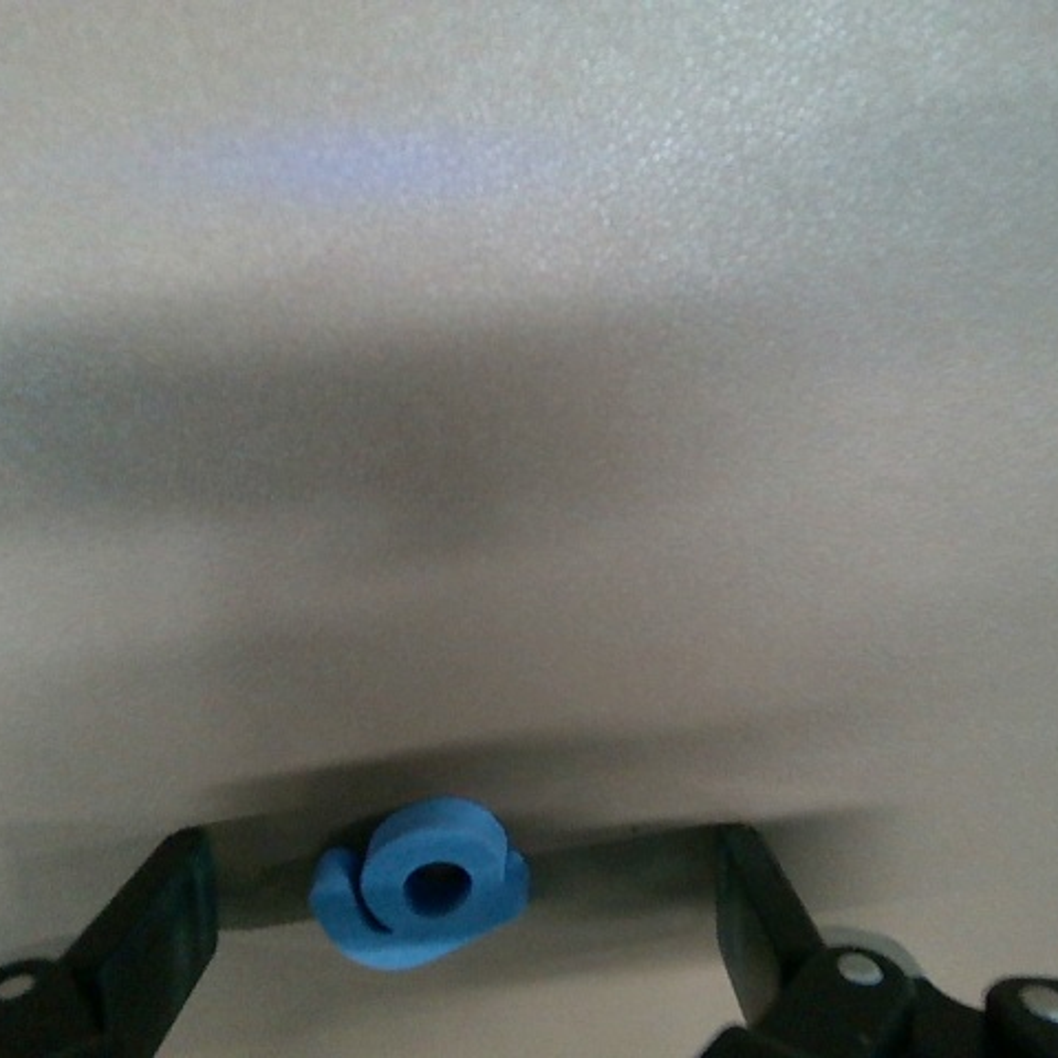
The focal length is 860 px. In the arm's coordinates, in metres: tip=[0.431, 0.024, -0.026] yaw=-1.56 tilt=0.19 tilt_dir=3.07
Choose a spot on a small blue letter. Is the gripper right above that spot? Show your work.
Small blue letter: pixel (419, 884)
Going straight down, the gripper lands at: (466, 842)
Error right in the image ≈ -0.006 m
Error up in the image ≈ 0.008 m (measured in the arm's xy plane; from this camera angle, the point appears below the landing spot)
Image right, in the arm's axes = (cos(yaw), sin(yaw)) = (cos(-1.56), sin(-1.56)) = (0.011, -1.000)
Image up, in the arm's axes = (-sin(yaw), cos(yaw)) = (1.000, 0.011)
Move = error right × image right + error up × image up = -0.006 × (0.011, -1.000) + 0.008 × (1.000, 0.011) = (0.008, 0.006) m
Goal = tip + move = (0.431, 0.024) + (0.008, 0.006) = (0.439, 0.030) m
Distance to move = √(0.008² + 0.006²) = 0.010 m
Lined up (within 0.02 m)? 0.010 < 0.02, so yes
